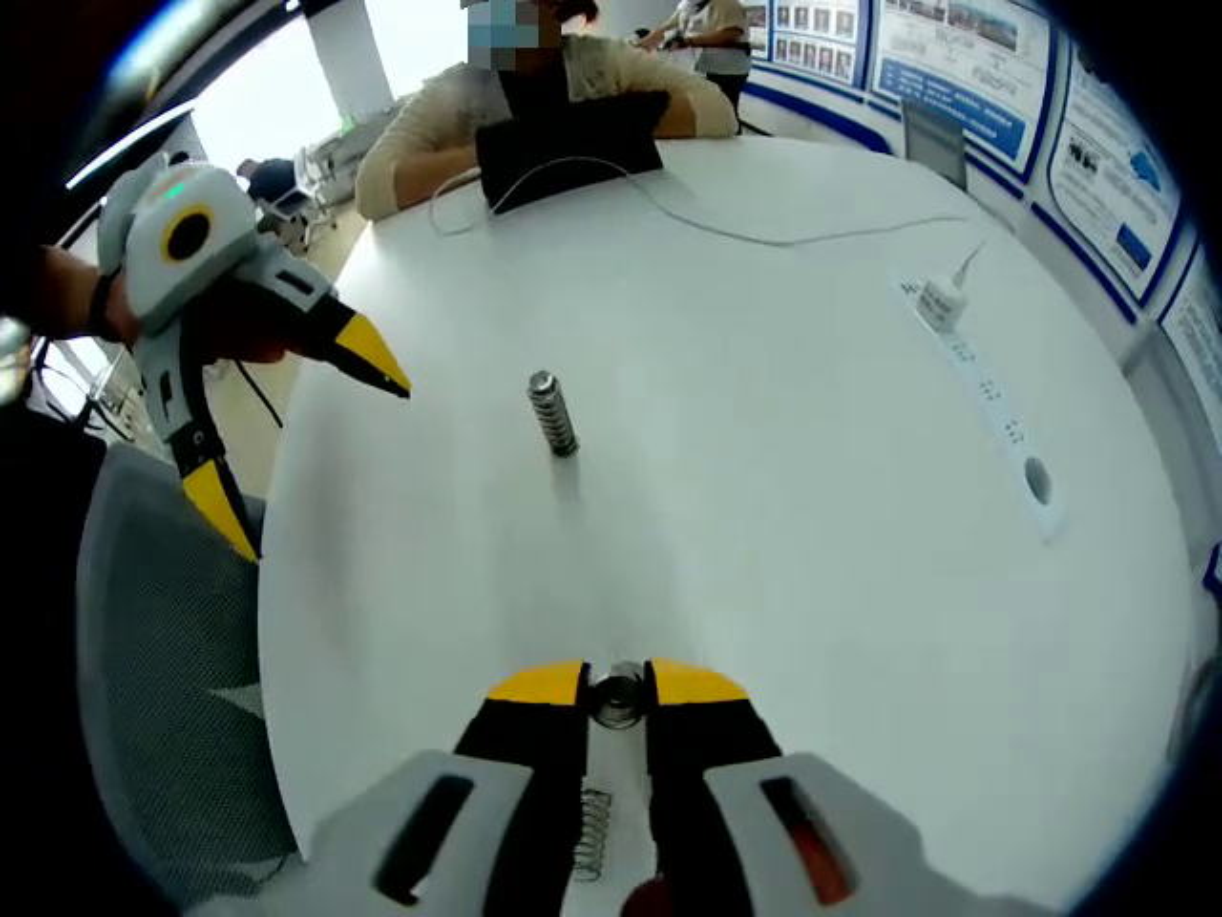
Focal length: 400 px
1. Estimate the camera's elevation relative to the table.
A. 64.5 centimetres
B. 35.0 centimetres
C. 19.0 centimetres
C
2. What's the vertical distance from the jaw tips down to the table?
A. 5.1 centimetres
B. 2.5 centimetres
A
